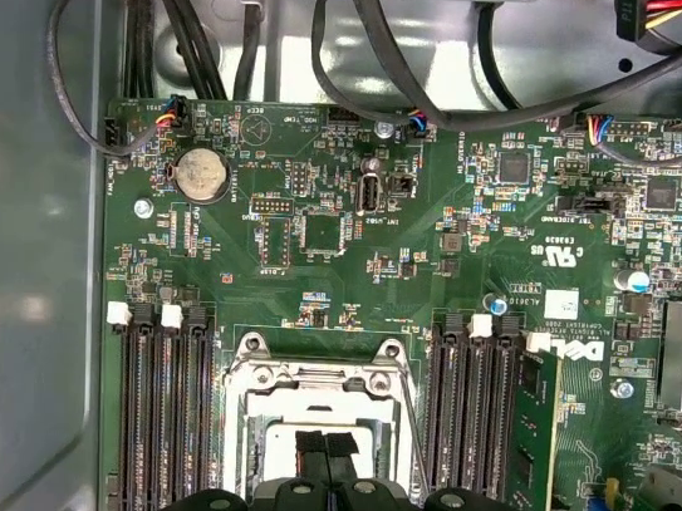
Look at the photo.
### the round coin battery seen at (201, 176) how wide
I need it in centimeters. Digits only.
2.1

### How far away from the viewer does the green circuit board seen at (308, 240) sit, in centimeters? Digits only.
19.9

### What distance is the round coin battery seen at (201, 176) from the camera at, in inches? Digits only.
7.6

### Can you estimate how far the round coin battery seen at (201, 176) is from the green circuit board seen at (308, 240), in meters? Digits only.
0.049

